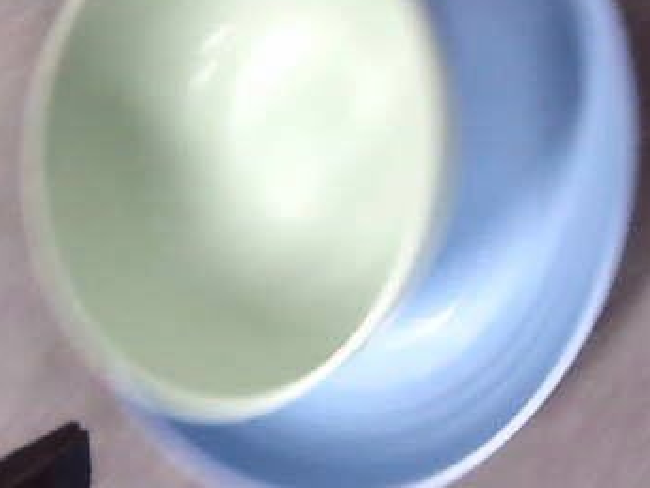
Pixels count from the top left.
Judge whether the surface at [72, 445] lies more than 0.24 m away from the camera.
No.
What's the depth to the surface at [577, 279]? Tell me briefly.
Close to 0.227 m.
Please tell me the depth of the surface at [174, 315] as seen from the camera. Tell me briefly.
0.271 m or so.
For my depth test, please say which of the surface at [632, 419] and the surface at [383, 117] is the farther object. Tell me briefly.
That's the surface at [383, 117].
Is the camera more than 0.47 m away from the surface at [530, 458]?
No.
What's the camera depth reading for the surface at [594, 129]? Tell me briefly.
The depth is 0.230 m.
